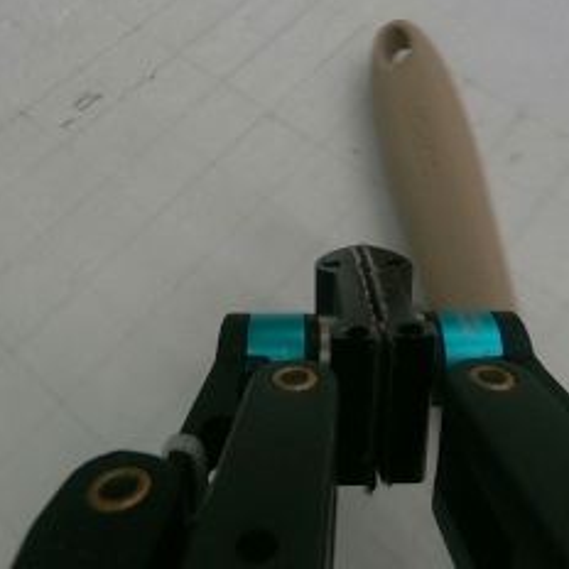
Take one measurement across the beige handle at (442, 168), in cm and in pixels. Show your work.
Physical size ≈ 2.6 cm
Edge pixels: (387, 185), (479, 158)
Size in the image = √((479 - 387)² + (185 - 158)²) = 96 px
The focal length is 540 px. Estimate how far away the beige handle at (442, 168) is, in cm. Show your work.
Distance = focal length · physical size / size in the image = 540 · 2.6 / 96 = 14.6 cm
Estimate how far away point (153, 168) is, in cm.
15.0
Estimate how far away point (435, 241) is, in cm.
13.0
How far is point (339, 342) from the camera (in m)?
0.071
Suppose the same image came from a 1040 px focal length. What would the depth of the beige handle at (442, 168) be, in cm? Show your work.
Distance = focal length · physical size / size in the image = 1040 · 2.6 / 96 = 28.2 cm
